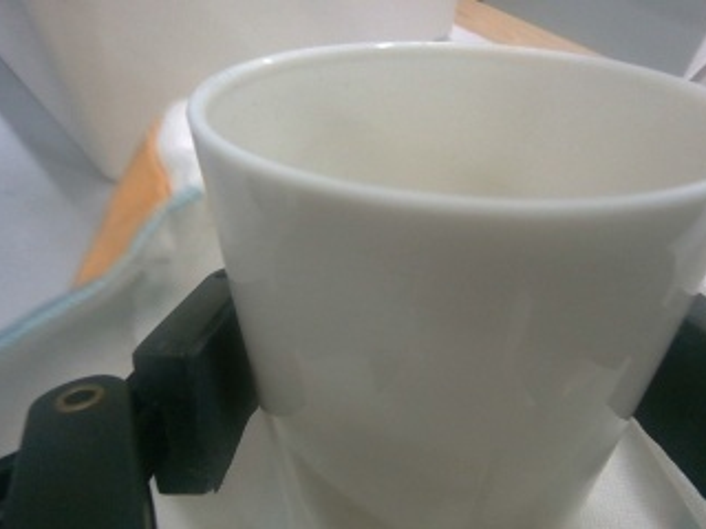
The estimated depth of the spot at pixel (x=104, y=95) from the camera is 0.23 meters.
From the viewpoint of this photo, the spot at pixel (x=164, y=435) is 0.07 meters away.
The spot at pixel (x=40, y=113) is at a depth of 0.30 meters.
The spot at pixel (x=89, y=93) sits 0.23 meters from the camera.
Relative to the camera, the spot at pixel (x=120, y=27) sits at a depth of 0.21 meters.
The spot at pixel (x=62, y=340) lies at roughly 0.20 meters from the camera.
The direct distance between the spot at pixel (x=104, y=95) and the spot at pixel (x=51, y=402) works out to 0.21 meters.
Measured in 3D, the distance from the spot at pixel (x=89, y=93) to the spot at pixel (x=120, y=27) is 0.03 meters.
